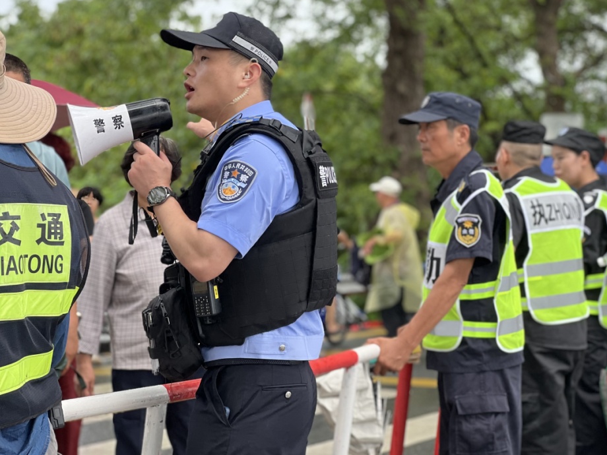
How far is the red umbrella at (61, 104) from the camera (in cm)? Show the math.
Edges: (31, 79), (54, 130)
True size ~ 29.2 cm
Size in pixels = sqrt((54 - 31)**2 + (130 - 79)**2) = 56 px
Focal length ~ 840 px
Distance from the camera = focal length * true size / size in pixels = 840 * 29.2 / 56 = 438.0 cm
